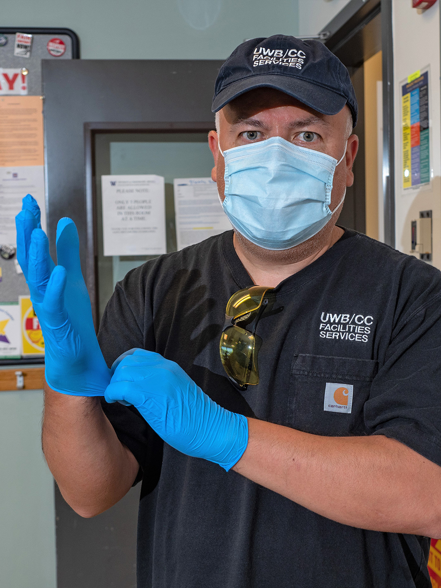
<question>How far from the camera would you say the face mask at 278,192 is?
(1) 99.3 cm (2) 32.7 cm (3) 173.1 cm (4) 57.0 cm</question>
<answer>1</answer>
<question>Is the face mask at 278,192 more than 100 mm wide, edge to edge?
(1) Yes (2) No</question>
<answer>1</answer>
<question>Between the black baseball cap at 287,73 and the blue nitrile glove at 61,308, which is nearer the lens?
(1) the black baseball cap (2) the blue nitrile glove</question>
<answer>2</answer>
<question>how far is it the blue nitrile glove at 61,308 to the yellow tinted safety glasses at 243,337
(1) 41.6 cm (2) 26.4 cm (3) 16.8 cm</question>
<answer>2</answer>
